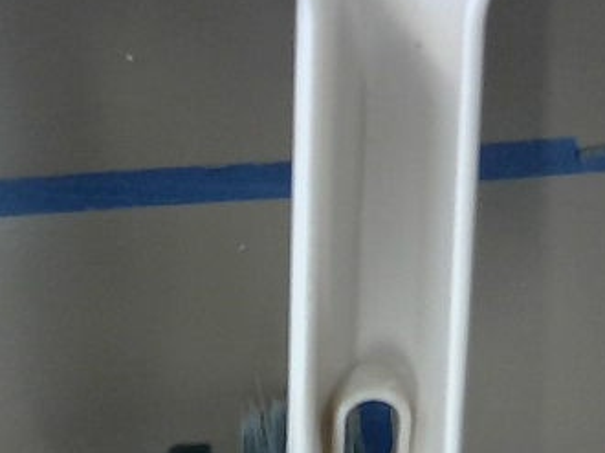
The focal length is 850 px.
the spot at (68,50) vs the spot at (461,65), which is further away the spot at (68,50)
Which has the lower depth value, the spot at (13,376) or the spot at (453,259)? the spot at (453,259)
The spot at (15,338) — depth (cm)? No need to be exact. 22 cm
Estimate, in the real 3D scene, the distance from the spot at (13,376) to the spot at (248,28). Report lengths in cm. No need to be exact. 11 cm
